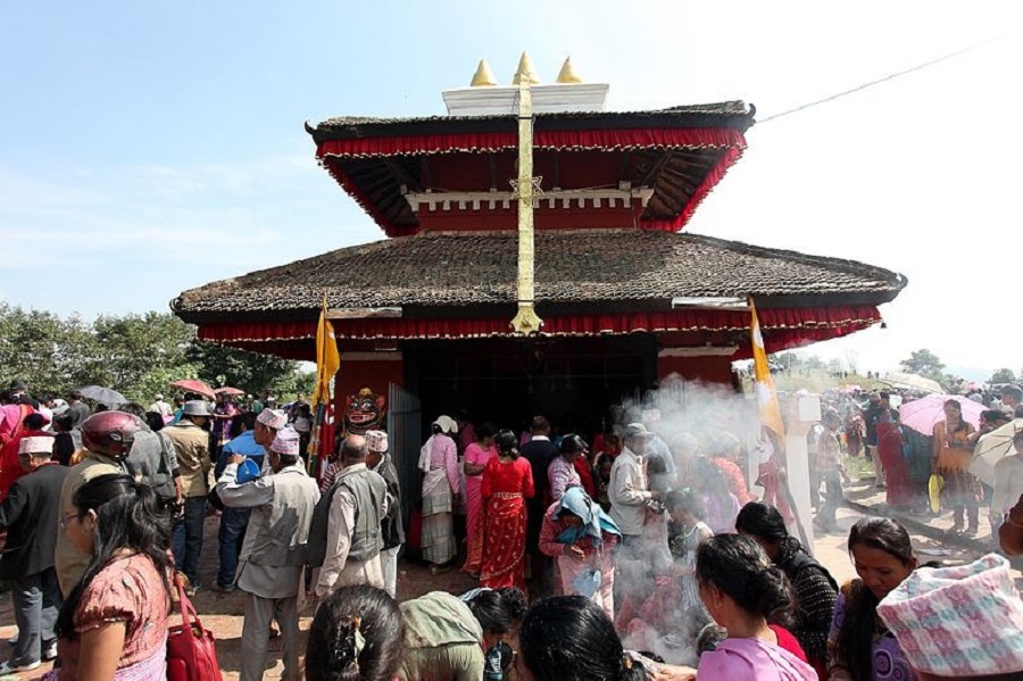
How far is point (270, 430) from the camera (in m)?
5.00
